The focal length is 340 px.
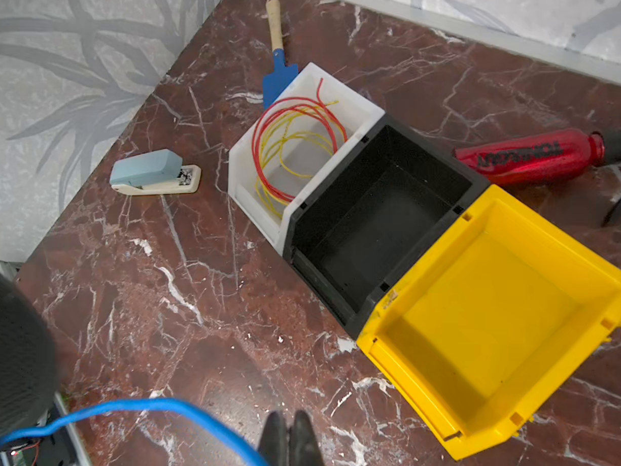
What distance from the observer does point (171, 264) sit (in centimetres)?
49.0

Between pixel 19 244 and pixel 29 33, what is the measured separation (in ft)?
1.230

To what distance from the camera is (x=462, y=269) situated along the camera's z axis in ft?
1.188

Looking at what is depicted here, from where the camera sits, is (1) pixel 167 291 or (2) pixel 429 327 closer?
(2) pixel 429 327

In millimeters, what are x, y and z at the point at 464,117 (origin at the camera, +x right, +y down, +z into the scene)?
(178, -126, 414)

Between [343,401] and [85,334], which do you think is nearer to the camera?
[343,401]

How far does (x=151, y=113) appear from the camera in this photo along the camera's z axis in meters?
0.604

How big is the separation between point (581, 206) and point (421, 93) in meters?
0.205

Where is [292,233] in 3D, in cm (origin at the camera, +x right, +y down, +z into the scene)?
(-2.1, 0.1, 36.7)

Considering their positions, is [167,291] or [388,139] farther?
[167,291]

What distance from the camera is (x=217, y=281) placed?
0.457 meters

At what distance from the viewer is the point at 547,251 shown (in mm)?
300

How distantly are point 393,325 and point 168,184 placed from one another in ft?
1.247

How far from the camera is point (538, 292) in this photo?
33.8 centimetres

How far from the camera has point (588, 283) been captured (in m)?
0.288

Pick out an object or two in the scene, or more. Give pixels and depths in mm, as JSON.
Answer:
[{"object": "black bin", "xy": [378, 217], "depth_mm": 408}, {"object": "white bin", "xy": [254, 202], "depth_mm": 420}]

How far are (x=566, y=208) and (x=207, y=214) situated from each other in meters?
0.426

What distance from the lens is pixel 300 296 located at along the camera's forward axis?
0.414m
